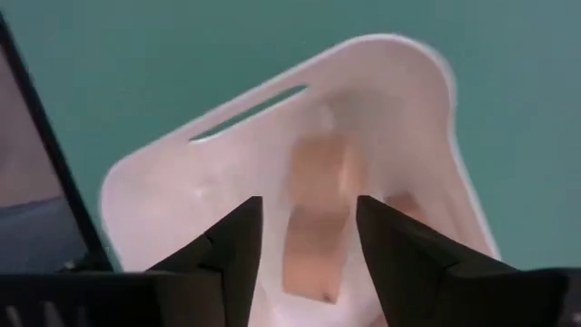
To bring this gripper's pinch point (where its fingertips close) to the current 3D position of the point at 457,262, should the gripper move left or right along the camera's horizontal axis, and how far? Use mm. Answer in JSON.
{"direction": "right", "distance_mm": 25}

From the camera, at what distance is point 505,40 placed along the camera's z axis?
0.462 feet

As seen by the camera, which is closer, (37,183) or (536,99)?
(536,99)

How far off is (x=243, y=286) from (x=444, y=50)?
14.6 centimetres

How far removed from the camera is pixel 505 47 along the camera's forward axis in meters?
0.14

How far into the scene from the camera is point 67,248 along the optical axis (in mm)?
234

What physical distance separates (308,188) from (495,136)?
0.323 feet

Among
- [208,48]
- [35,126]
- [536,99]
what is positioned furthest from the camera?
[35,126]

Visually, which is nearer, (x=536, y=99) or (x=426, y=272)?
(x=426, y=272)

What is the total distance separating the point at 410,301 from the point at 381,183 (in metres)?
0.09

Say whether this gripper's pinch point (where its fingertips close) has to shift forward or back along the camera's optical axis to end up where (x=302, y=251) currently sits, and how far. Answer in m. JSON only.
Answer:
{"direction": "forward", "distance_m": 0.037}

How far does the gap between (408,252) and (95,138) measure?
0.23 metres

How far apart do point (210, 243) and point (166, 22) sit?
16.9 centimetres

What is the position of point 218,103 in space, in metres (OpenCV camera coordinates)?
(-0.044, -0.037, 0.185)

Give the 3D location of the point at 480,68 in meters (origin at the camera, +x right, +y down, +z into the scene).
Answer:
(0.095, -0.047, 0.146)

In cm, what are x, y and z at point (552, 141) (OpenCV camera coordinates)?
(12.8, -1.1, 14.3)

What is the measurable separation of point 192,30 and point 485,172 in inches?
7.30

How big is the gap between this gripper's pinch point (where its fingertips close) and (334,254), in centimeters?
4.7

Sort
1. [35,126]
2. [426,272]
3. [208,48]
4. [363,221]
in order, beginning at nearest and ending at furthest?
1. [426,272]
2. [363,221]
3. [208,48]
4. [35,126]

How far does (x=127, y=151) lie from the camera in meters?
0.21

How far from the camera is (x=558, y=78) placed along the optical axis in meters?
0.14

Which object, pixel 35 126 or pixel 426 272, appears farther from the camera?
pixel 35 126

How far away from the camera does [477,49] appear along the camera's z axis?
0.474 feet

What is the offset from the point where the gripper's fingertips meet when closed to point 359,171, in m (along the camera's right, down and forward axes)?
(0.026, -0.014, 0.043)

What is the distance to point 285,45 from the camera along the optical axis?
0.17 metres

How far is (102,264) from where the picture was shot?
22.7 cm

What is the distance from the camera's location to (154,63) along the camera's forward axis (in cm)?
19.3
